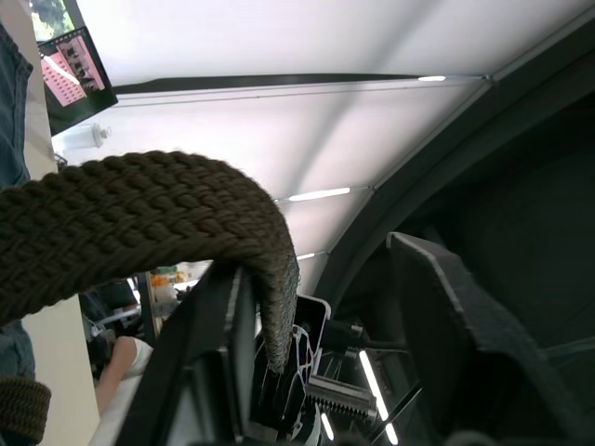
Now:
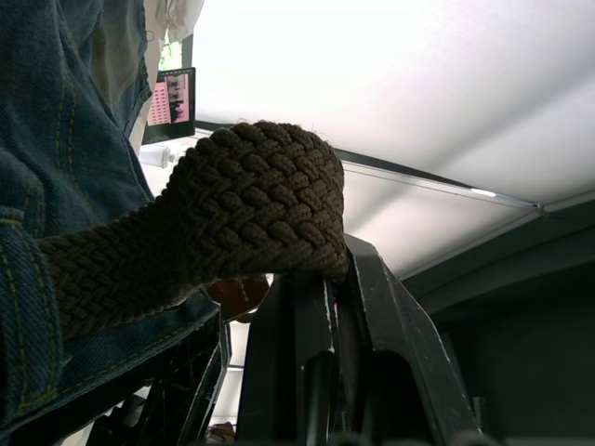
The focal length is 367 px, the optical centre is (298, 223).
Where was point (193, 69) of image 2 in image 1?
[84, 28]
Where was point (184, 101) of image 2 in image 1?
[91, 68]
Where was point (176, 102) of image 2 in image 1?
[82, 71]
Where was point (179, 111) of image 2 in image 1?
[90, 80]
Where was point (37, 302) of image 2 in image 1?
out of view
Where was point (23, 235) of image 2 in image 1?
out of view
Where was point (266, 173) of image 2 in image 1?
moved
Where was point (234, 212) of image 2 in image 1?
moved
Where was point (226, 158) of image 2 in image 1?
moved
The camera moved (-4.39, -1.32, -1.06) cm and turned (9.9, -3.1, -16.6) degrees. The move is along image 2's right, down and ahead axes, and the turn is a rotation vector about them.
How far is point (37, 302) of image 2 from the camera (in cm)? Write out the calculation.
Same point in image 1: out of view, so can't triangulate
Depth ≈ 7.3 cm
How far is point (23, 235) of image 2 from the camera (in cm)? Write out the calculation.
Same point in image 1: out of view, so can't triangulate
Depth ≈ 7.7 cm
